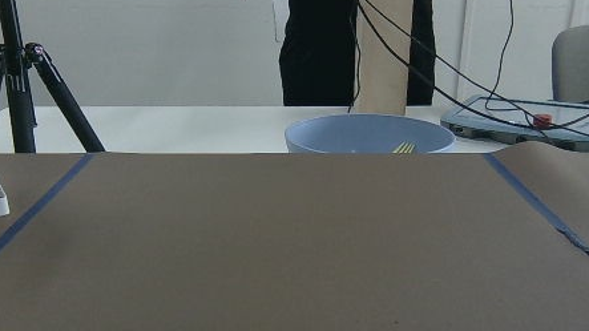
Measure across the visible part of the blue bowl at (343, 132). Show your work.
True span ≈ 19.5 cm
Edges: (285, 133), (451, 133)
Span in pixels = 451 − 285 = 166 px
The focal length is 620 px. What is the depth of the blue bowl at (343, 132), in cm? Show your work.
Depth = focal length × true span / span in pixels = 620 × 19.5 / 166 = 72.8 cm
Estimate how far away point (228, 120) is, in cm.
115.5
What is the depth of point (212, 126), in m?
1.115
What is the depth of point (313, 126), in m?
0.767
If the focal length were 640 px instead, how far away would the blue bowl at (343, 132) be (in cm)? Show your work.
Depth = focal length × true span / span in pixels = 640 × 19.5 / 166 = 75.2 cm
